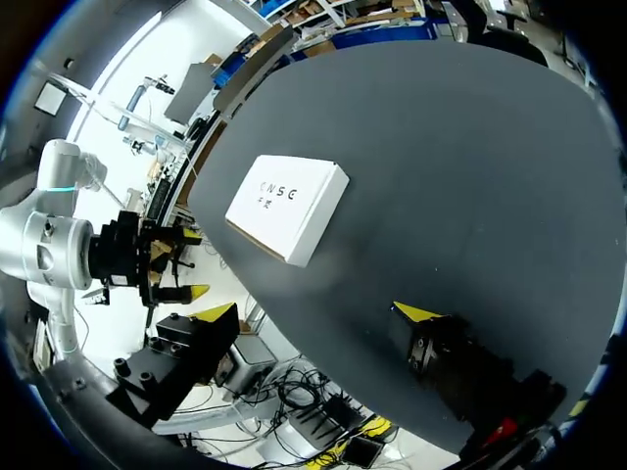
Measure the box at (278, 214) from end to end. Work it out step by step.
Actual size ~ 13.7 cm
Edges: (262, 247), (307, 158)
Size in the image = sqrt((307 - 262)**2 + (247 - 158)**2) = 100 px
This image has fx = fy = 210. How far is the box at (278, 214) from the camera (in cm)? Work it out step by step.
Depth = focal length * actual size / size in the image = 210 * 13.7 / 100 = 28.8 cm
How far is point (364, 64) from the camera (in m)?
0.357
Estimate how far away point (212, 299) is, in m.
1.733
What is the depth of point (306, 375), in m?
0.870
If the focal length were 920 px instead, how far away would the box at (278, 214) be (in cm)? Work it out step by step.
Depth = focal length * actual size / size in the image = 920 * 13.7 / 100 = 126.0 cm
